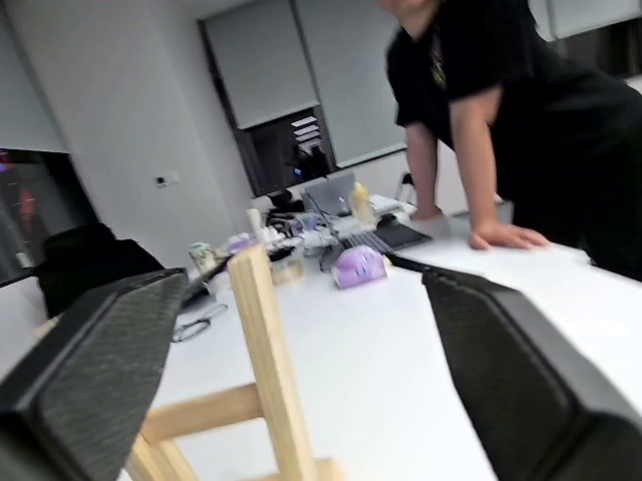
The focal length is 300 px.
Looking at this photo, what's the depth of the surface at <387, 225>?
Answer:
115.7 cm.
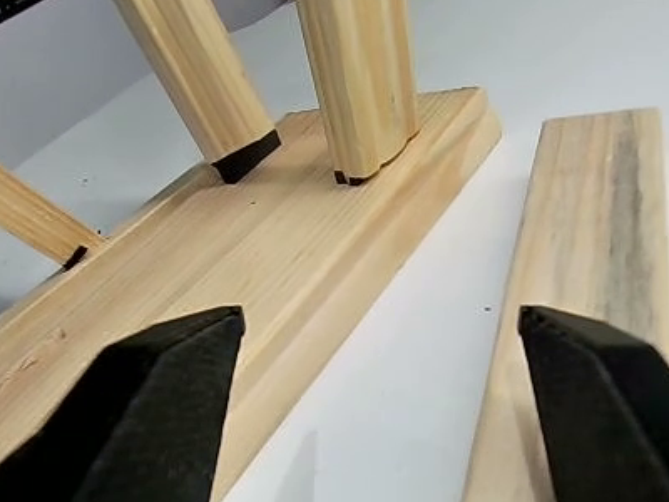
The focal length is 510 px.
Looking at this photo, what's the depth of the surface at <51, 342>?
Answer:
21.8 cm.
